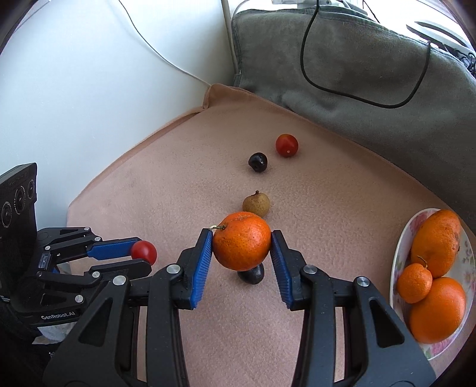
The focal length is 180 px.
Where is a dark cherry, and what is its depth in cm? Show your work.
Position in the image: (258, 160)
Edges: (252, 168), (265, 155)
Apparent size = √((265 − 252)² + (168 − 155)²) = 18 px
Physical size ≈ 2.3 cm
Distance = focal length × physical size / apparent size = 180 × 2.3 / 18 = 23.0 cm
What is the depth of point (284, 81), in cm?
27.9
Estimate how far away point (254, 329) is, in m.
0.124
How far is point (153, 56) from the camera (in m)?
0.233
